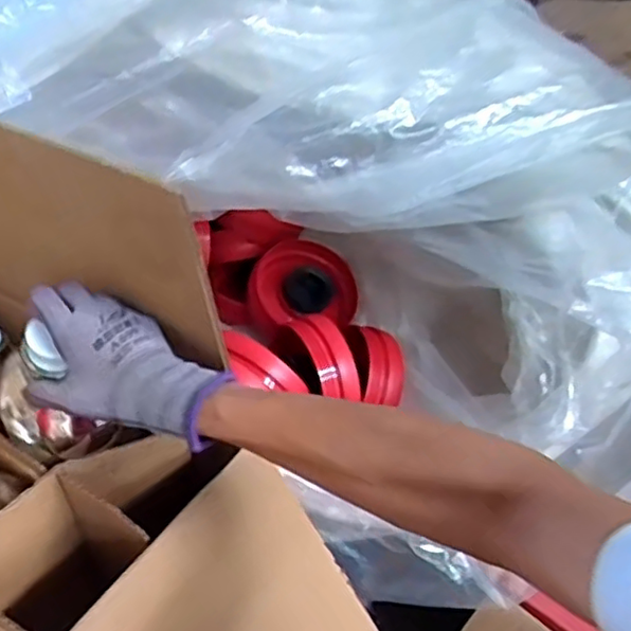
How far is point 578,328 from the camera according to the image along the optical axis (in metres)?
0.615

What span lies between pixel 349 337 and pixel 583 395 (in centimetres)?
22.6

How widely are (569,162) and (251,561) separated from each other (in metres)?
0.476

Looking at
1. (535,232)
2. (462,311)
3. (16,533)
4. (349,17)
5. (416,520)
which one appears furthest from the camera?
(462,311)

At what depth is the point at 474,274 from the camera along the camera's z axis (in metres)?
0.628

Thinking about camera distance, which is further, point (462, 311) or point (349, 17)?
point (462, 311)

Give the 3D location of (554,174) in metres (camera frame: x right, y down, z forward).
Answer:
(0.223, -0.130, 0.688)

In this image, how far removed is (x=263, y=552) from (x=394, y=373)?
0.783 feet

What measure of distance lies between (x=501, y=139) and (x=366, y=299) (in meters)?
0.270

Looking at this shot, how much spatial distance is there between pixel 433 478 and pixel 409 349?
357 millimetres

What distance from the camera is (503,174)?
68.4 cm

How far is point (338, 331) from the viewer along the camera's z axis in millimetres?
692

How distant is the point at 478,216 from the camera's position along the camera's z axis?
68.4 cm

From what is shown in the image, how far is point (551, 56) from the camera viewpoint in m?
0.728

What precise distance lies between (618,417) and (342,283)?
14.08 inches

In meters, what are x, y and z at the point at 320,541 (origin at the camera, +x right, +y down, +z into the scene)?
(0.004, 0.204, 0.595)

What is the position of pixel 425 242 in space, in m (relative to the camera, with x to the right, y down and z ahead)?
(0.102, -0.066, 0.668)

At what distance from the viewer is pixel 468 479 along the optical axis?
1.213ft

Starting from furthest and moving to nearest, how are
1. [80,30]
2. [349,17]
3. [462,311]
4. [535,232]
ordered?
[462,311] → [349,17] → [535,232] → [80,30]

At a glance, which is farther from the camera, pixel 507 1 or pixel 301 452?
pixel 507 1

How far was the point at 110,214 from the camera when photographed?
452 millimetres

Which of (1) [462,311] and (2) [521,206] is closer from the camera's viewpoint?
(2) [521,206]

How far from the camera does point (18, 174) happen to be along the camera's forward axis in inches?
19.09
